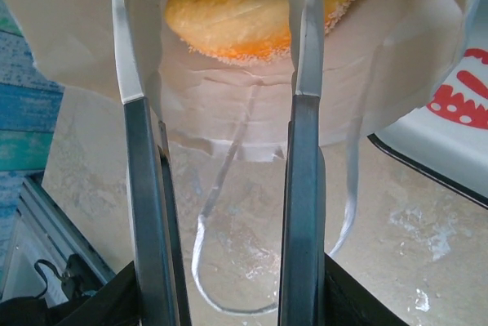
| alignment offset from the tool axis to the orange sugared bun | 0.1 in left, 2.5 in up |
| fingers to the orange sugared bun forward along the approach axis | 4.6 in |
